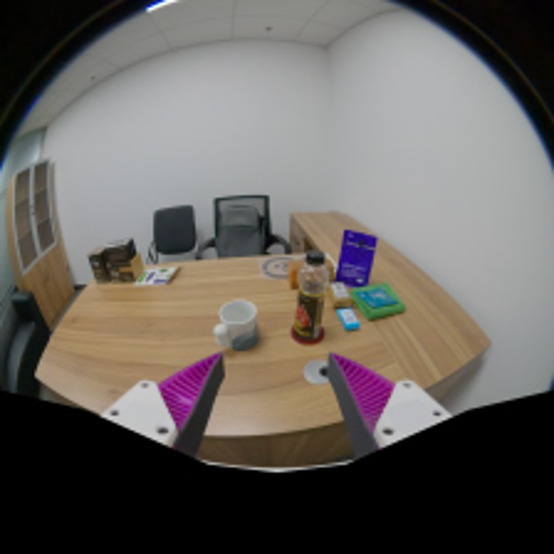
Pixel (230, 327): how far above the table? Approx. 3.1 inches
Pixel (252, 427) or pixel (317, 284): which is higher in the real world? Pixel (317, 284)
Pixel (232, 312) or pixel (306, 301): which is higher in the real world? Pixel (306, 301)
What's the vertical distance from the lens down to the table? Approx. 16.4 inches
